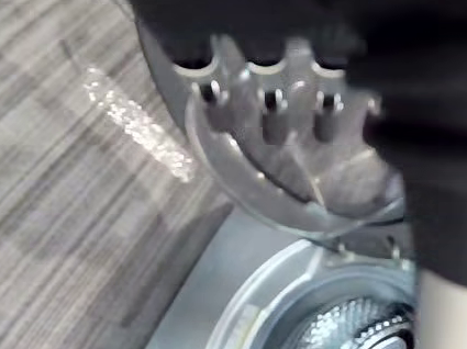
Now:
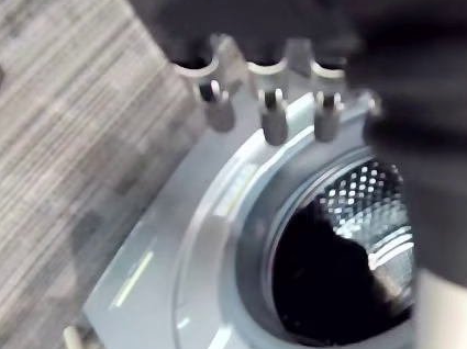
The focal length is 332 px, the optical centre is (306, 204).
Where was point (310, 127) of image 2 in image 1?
[304, 273]
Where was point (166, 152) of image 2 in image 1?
[167, 277]
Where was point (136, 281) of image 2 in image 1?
out of view
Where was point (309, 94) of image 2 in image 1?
[300, 238]
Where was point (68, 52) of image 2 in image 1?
[81, 211]
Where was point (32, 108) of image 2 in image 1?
[47, 268]
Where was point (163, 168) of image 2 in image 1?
[163, 294]
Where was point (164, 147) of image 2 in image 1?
[164, 275]
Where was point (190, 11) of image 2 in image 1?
on the gripper
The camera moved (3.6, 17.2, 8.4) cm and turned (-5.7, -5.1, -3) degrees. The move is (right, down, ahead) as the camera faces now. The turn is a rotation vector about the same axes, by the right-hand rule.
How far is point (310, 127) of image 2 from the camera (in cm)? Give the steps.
In image 1: (304, 273)
Lens distortion: small
With the camera's turn undone = (304, 273) rotated by (5.7, 5.1, 3) degrees = (331, 240)
Shift in y = 240 − 127 = 113 px
Pixels from centre = 240 − 204 = 36 px
Depth = (focal length × move down − pixels from centre × move ahead) ÷ shift = (332 × 17.2 − 36 × 8.4) ÷ 113 = (5710.4 − 302.4) ÷ 113 = 5408 ÷ 113 = 47.9 cm
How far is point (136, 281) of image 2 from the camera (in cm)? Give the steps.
In image 1: out of view, so can't triangulate
Depth by eye ≈ 49.6 cm
